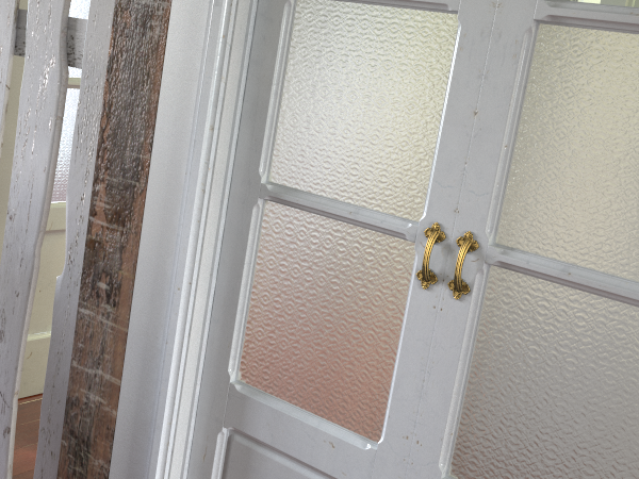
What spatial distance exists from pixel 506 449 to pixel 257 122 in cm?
79

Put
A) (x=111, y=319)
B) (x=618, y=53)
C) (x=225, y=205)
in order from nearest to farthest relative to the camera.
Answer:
(x=618, y=53) → (x=225, y=205) → (x=111, y=319)

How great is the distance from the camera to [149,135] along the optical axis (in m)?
2.03

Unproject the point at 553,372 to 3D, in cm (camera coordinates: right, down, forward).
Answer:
(38, 22, 160)

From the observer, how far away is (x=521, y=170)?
1603 mm

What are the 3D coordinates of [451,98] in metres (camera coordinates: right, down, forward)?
(0.23, -0.25, 1.65)

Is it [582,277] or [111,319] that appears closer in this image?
[582,277]

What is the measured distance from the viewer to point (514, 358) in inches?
64.3

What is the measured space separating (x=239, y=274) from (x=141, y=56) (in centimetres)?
52

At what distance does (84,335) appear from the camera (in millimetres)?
2193

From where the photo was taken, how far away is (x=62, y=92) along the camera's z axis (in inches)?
89.0

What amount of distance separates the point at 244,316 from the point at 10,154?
1394 millimetres

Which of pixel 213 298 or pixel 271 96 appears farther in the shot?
pixel 213 298

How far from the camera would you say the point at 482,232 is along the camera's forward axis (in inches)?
64.3

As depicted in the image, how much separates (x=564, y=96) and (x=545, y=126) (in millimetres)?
57

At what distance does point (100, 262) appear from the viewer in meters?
2.15

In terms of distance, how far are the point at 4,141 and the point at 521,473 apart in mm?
2023

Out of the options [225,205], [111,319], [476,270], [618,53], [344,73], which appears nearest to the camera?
[618,53]

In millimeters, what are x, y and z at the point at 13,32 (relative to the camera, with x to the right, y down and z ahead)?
(-786, -532, 2359)

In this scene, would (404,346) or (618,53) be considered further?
(404,346)

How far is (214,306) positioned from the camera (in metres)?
2.01

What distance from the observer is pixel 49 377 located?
235 cm

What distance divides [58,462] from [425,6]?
146 centimetres
